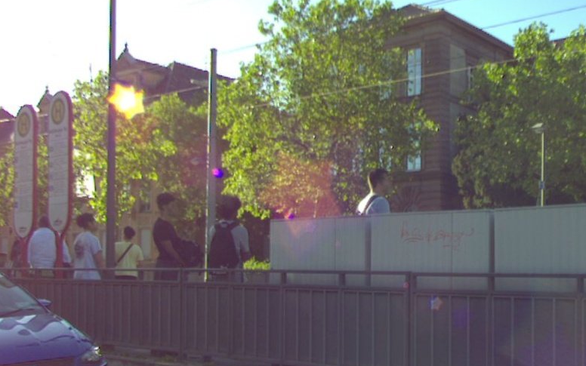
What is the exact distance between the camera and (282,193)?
121ft

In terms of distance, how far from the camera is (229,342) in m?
7.40

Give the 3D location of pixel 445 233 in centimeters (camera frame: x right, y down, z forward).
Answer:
(121, 39, 590)

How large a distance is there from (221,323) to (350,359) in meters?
1.63

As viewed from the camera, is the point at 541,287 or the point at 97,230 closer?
the point at 541,287

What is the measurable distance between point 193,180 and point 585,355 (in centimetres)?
5193

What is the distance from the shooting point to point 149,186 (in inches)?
2174

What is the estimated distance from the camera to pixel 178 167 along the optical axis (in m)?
52.7

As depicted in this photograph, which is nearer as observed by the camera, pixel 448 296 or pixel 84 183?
pixel 448 296

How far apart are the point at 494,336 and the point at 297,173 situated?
33.1 m

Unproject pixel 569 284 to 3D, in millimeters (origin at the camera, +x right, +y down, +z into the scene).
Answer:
(1973, 701, 5198)

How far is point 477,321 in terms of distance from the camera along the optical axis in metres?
5.55

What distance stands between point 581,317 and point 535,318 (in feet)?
1.20

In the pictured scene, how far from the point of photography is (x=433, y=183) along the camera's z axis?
44.4 m

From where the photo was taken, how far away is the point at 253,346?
23.2 ft

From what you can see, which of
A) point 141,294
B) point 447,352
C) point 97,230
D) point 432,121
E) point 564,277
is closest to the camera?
point 564,277

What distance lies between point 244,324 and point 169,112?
161 feet

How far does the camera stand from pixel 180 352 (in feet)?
25.6

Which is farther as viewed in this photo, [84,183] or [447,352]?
[84,183]

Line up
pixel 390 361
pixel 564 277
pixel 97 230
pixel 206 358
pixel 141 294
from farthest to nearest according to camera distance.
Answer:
pixel 97 230 → pixel 141 294 → pixel 206 358 → pixel 390 361 → pixel 564 277

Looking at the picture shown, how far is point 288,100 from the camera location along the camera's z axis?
4117 centimetres

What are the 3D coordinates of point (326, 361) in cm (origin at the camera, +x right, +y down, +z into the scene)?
(30, 152, 655)

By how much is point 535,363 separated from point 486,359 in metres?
0.39
